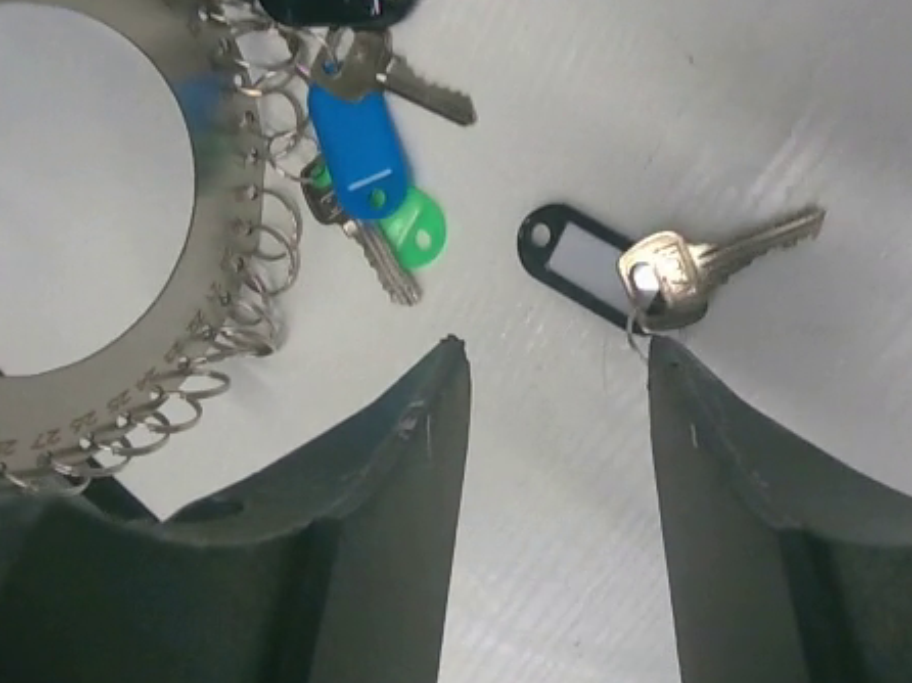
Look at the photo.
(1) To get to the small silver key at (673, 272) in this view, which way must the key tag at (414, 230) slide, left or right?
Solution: Right
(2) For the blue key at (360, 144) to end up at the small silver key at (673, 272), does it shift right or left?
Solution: Right
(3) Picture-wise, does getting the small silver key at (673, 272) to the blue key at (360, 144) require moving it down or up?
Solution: Up
